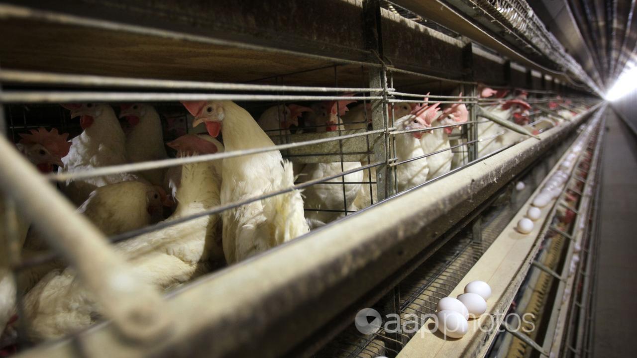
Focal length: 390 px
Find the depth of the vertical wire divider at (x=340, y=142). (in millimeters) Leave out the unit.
1004
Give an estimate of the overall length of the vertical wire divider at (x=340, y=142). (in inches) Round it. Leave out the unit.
16
